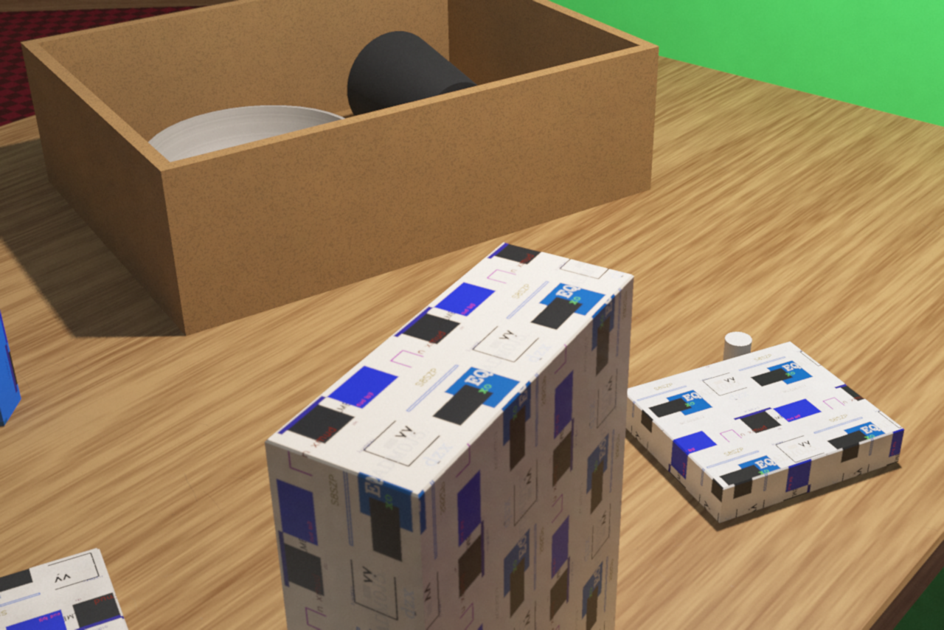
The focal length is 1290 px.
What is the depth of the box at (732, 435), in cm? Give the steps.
Physical span ≈ 12.5 cm
Endpoints: (658, 461), (856, 393)
Apparent span = √((856 - 658)² + (461 - 393)²) = 209 px
Distance from the camera = focal length × physical span / apparent span = 1290 × 12.5 / 209 = 77.2 cm
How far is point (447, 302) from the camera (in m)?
0.498
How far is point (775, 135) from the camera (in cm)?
113.4
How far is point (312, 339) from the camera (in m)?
0.851
